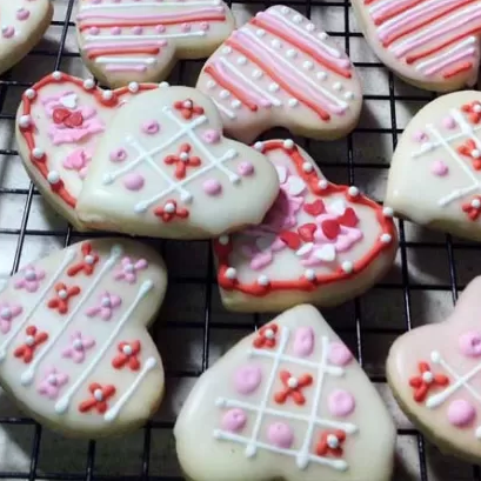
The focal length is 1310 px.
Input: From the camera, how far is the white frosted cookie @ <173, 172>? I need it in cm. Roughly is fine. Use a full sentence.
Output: In camera coordinates, the white frosted cookie @ <173, 172> has a depth of 46 cm.
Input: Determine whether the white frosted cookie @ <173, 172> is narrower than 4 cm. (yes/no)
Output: no
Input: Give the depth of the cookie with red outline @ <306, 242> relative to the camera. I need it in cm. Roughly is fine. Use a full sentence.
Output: Along the camera's viewing axis, the cookie with red outline @ <306, 242> is 47 cm out.
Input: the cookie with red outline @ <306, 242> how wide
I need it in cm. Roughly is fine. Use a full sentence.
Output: To fit around the cookie with red outline @ <306, 242>, the fingers should spread 6 cm.
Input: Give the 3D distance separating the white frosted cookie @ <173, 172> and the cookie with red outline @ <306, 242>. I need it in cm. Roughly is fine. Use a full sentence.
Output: The segment joining the white frosted cookie @ <173, 172> and the cookie with red outline @ <306, 242> has a length of 5 cm.
